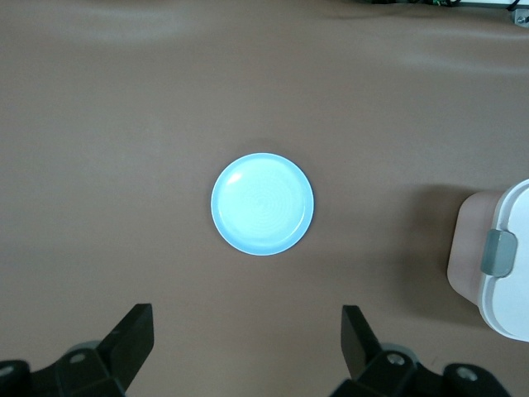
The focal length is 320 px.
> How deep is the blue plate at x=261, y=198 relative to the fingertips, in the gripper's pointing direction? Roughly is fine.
Around 434 mm
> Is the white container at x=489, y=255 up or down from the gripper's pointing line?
Down
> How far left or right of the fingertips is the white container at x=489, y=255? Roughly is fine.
Right: 328 mm
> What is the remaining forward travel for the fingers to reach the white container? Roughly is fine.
Around 288 mm
